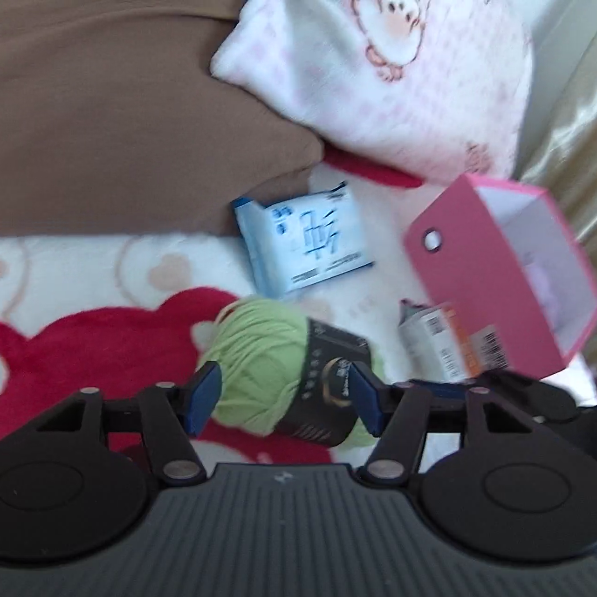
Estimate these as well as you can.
Input: Would it be correct to say the small packet at pixel (305, 240) sits farther from the lens than the green yarn ball?
(A) no
(B) yes
Output: (B) yes
Input: If objects in the photo were listed from top to bottom, which of the green yarn ball or the small packet at pixel (305, 240) would come earlier?
(A) the small packet
(B) the green yarn ball
Output: (A) the small packet
Input: With only the camera's flash lighting them and equally reflective surfaces, which should I tell someone will look dimmer, the small packet at pixel (305, 240) or the green yarn ball?
(A) the small packet
(B) the green yarn ball
Output: (A) the small packet
Input: Bucketing x into two bins where bin 0 is the right half, which does the part of the pink box at pixel (494, 249) fall in, column 0 or column 1?
(A) column 0
(B) column 1
Output: (A) column 0
Input: Compared with the spot now at the image centre, does the pink box at pixel (494, 249) slip out of the picture earlier or later when the camera turns right?
(A) earlier
(B) later
Output: (B) later
